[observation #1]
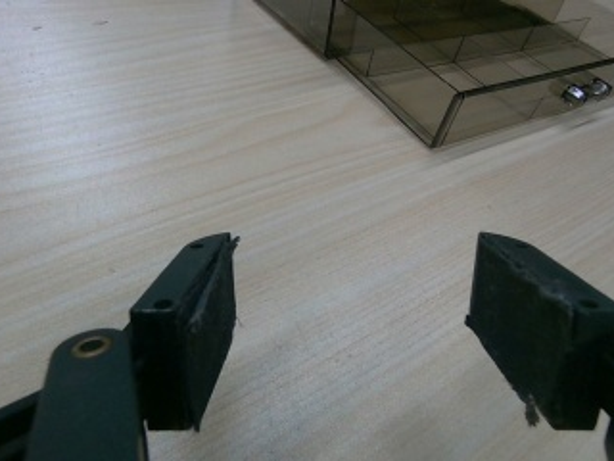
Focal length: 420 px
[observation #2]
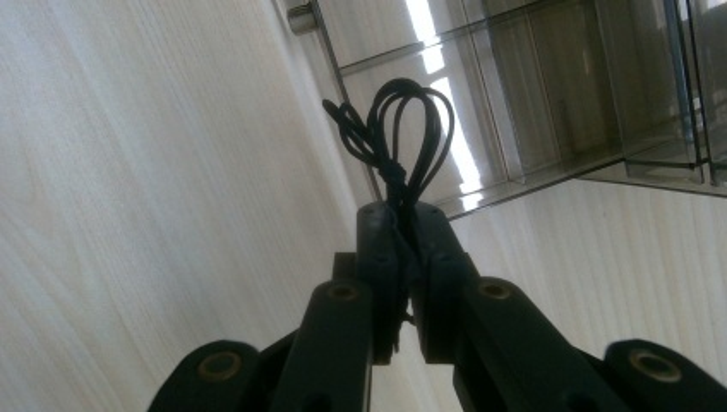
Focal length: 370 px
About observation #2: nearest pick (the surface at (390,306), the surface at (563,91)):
the surface at (390,306)
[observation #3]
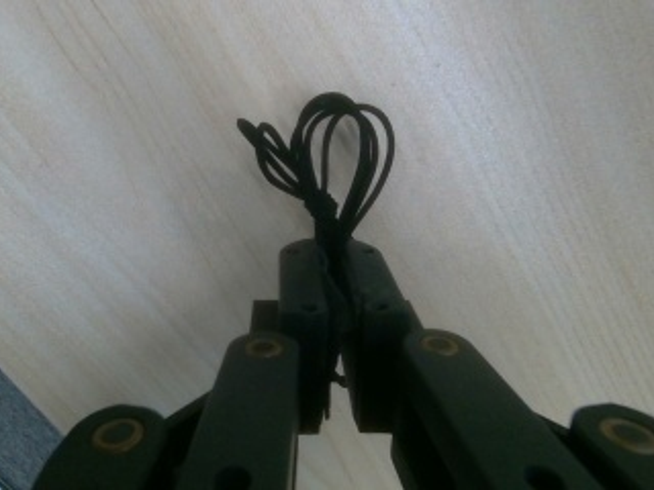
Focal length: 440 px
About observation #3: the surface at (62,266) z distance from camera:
118 mm
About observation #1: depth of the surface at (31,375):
126 mm
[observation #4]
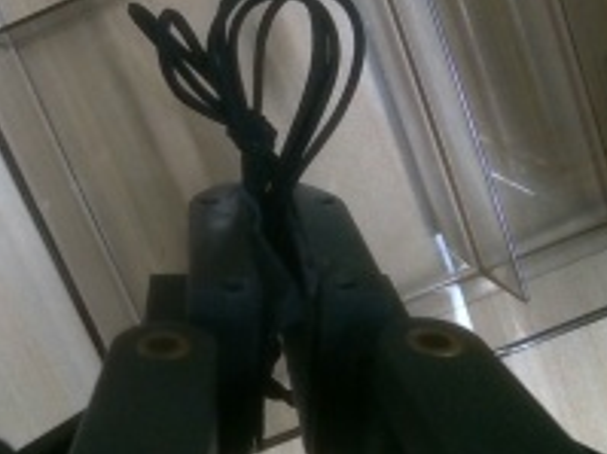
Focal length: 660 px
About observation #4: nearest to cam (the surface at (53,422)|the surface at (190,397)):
the surface at (190,397)
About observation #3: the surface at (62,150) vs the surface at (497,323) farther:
the surface at (497,323)
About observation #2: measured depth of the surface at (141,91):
160 mm
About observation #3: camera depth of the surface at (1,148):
105 mm
